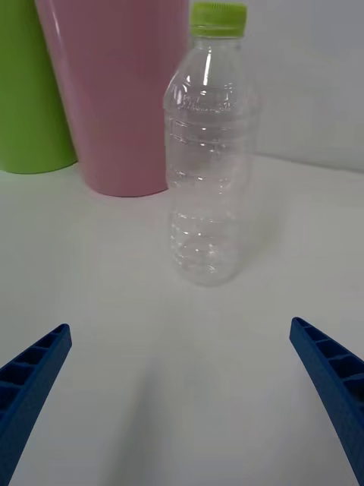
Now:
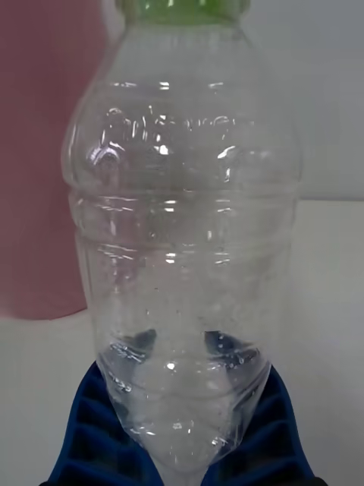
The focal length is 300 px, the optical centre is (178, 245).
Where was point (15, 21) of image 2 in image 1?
[144, 18]
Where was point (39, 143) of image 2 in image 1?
[140, 81]
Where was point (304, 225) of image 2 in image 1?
[298, 176]
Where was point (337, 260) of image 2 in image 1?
[311, 198]
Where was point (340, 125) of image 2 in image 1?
[339, 107]
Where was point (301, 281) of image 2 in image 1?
[280, 204]
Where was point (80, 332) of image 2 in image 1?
[135, 204]
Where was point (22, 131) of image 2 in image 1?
[133, 73]
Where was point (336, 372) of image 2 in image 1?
[279, 244]
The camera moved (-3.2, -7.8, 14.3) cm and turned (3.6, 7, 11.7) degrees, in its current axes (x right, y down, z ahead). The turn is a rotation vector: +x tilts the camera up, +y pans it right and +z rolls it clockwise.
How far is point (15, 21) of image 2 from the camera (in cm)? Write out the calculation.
Match in image 1: (144, 18)
Lens distortion: too large to triangulate
Depth ≈ 13.0 cm
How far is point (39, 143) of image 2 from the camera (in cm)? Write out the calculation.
Match in image 1: (140, 81)
Lens distortion: small
Corrected for the turn = (140, 81) rotated by (-3.6, -7, -11.7) degrees = (73, 115)
Shift in x = 73 - 39 = 34 px
Pixels from centre = 73 - 178 = -105 px
Depth = (focal length · move right - pixels from centre · move ahead) / shift = (300 · (-3.2) - (-105) · 14.3) / 34 = (-960 - (-1501.5)) / 34 = 541.5 / 34 = 15.9 cm
